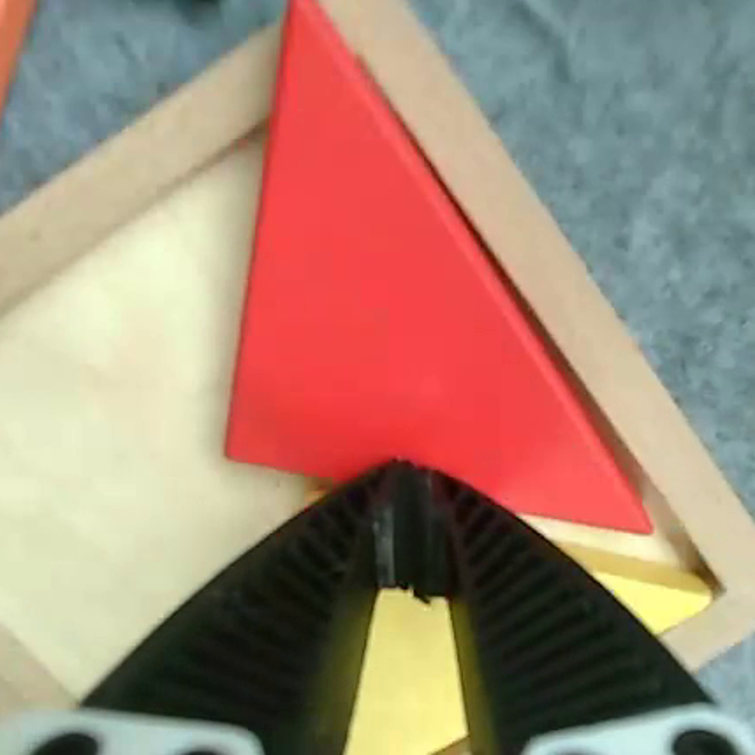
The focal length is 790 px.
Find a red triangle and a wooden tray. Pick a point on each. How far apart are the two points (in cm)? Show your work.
Red triangle: pixel (388, 345), depth ≈ 11.6 cm
Wooden tray: pixel (64, 495), depth ≈ 12.3 cm
Gap in the image plane ≈ 5.5 cm
Depth gap = 12.3 - 11.6 = 0.7 cm
Straight-line distance = √(gap in the image plane² + depth gap²) = √(5.5² + 0.7²) = 5.5 cm
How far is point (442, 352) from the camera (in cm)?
11.6
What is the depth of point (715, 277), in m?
0.12
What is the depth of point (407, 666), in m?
0.13
